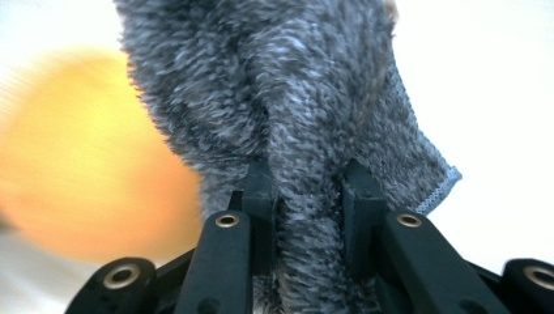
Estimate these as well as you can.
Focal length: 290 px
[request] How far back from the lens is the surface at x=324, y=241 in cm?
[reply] The camera depth at the surface at x=324, y=241 is 8.0 cm.
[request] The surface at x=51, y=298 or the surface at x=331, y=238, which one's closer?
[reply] Of the surface at x=331, y=238 and the surface at x=51, y=298, nearest the camera position is the surface at x=331, y=238.
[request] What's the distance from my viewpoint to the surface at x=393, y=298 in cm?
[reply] From the lens, the surface at x=393, y=298 is about 6.4 cm away.
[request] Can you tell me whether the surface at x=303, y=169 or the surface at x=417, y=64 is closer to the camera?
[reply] Comparing the surface at x=303, y=169 with the surface at x=417, y=64, the nearer to the camera is the surface at x=303, y=169.
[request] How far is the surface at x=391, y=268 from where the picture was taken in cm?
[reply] From where the picture was taken, the surface at x=391, y=268 is about 6.8 cm away.
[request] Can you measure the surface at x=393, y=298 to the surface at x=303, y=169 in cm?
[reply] The actual distance between the surface at x=393, y=298 and the surface at x=303, y=169 is close to 3.8 cm.
